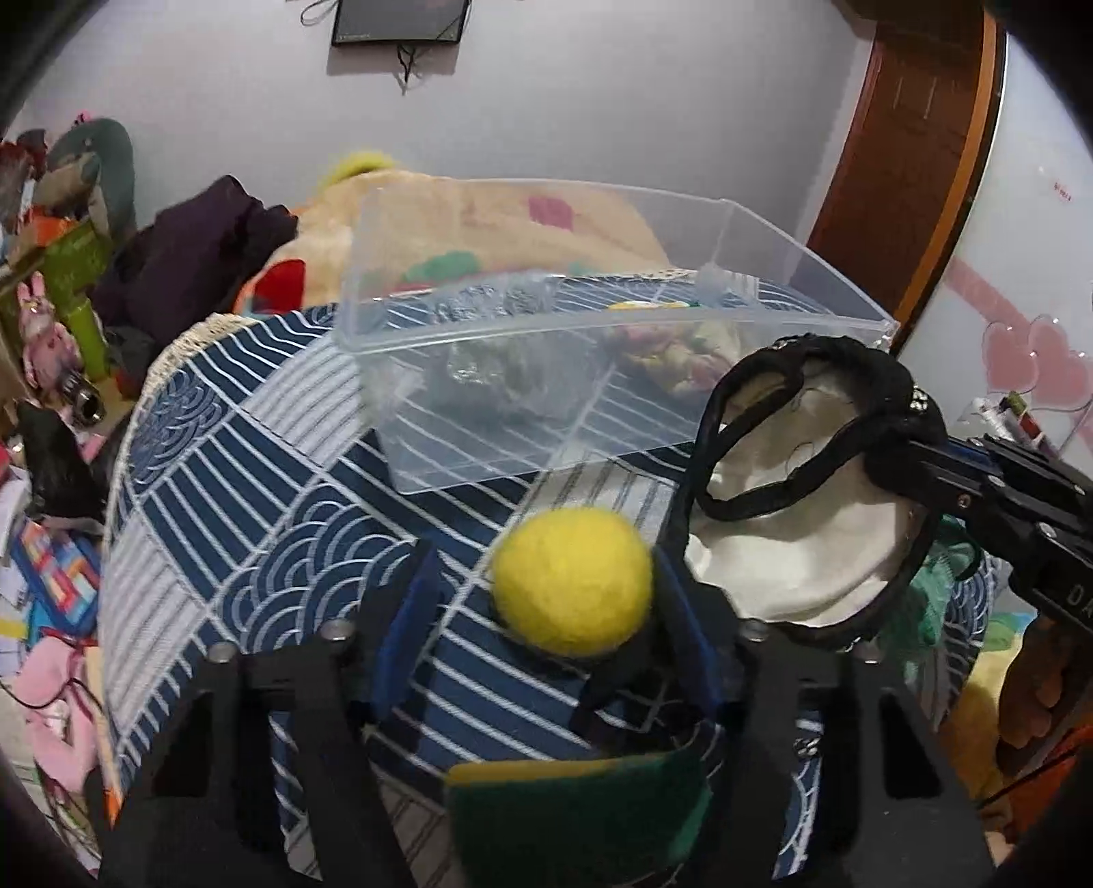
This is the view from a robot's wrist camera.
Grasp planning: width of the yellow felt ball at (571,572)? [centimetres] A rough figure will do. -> It's about 4 cm across.
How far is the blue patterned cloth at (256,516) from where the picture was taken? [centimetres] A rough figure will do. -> 13 cm.
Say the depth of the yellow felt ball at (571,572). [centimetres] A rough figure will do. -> 10 cm or so.
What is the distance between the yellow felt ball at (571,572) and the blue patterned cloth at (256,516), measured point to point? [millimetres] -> I get 123 mm.
